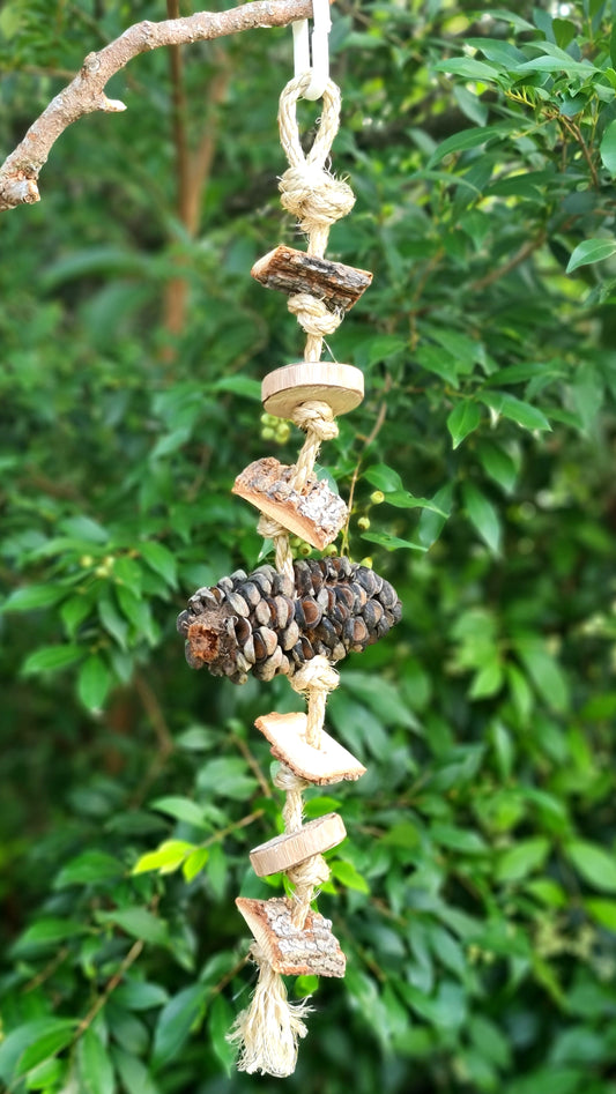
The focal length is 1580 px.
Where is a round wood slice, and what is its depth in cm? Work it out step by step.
Position in the image: (312, 387)
Opposite edges: (261, 391), (363, 382)
Size in pixels = √((363 - 261)² + (391 - 382)²) = 102 px
Physical size ≈ 4.2 cm
Distance from the camera = focal length × physical size / size in pixels = 1580 × 4.2 / 102 = 65.1 cm
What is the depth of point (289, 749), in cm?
66.4
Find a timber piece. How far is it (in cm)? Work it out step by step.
Position in the image: (312, 276)
Opposite edges: (254, 263), (365, 289)
Size in pixels = √((365 - 254)² + (289 - 263)²) = 114 px
Physical size ≈ 4.8 cm
Distance from the camera = focal length × physical size / size in pixels = 1580 × 4.8 / 114 = 66.5 cm
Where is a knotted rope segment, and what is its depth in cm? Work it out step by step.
Position in the image: (319, 676)
Opposite edges: (277, 1071), (326, 87)
Size in pixels = √((326 - 277)² + (1071 - 87)²) = 985 px
Physical size ≈ 41.8 cm
Distance from the camera = focal length × physical size / size in pixels = 1580 × 41.8 / 985 = 67.0 cm
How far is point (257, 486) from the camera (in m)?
0.667
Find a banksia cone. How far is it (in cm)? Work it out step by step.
Position in the image: (286, 618)
Opposite edges: (179, 632), (396, 595)
Size in pixels = √((396 - 179)² + (632 - 595)²) = 220 px
Physical size ≈ 9.2 cm
Distance from the camera = focal length × physical size / size in pixels = 1580 × 9.2 / 220 = 66.1 cm
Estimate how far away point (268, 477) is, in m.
0.671
